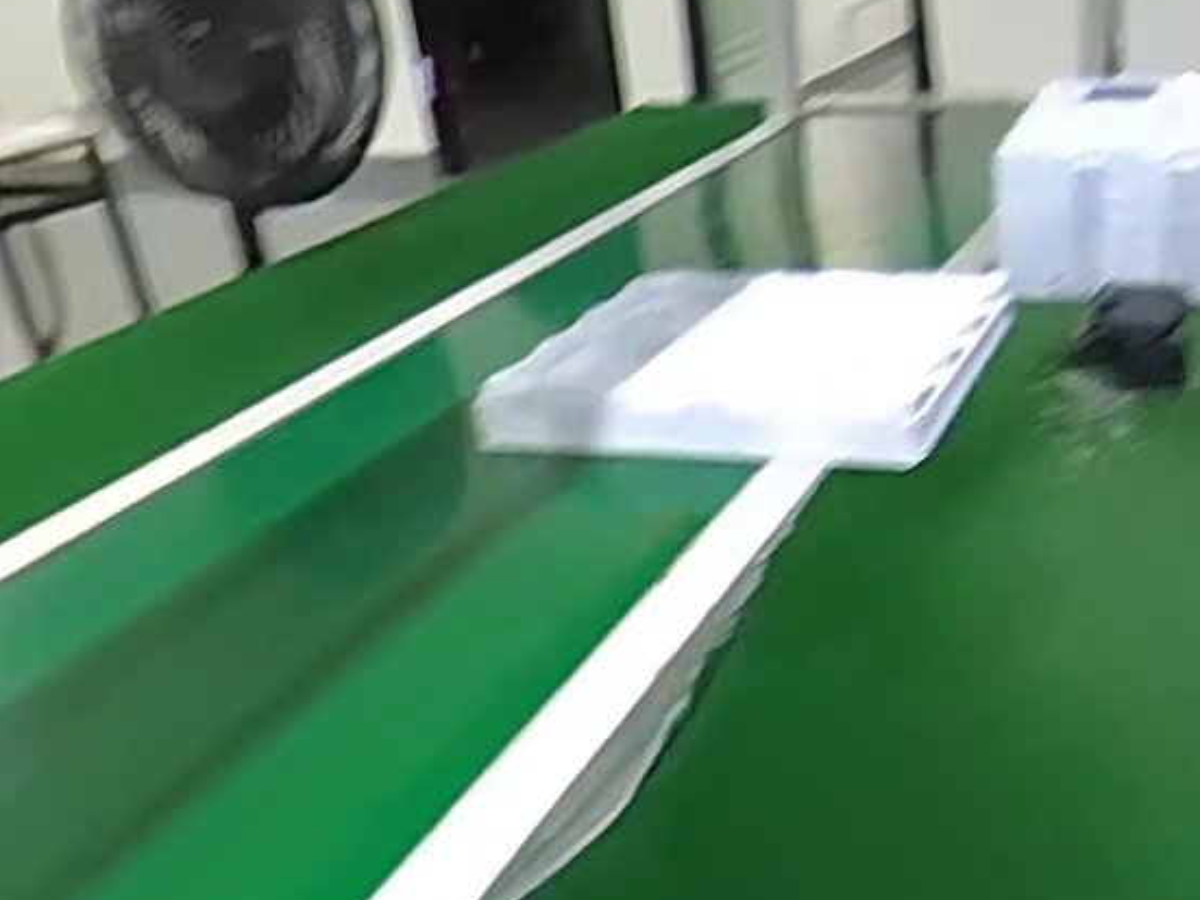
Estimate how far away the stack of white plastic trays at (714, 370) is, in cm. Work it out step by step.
Opposite edges: (495, 374), (974, 387)
Actual span ≈ 33.9 cm
Apparent span = √((974 - 495)² + (387 - 374)²) = 479 px
Focal length ≈ 1350 px
Depth = focal length · actual span / apparent span = 1350 · 33.9 / 479 = 95.5 cm
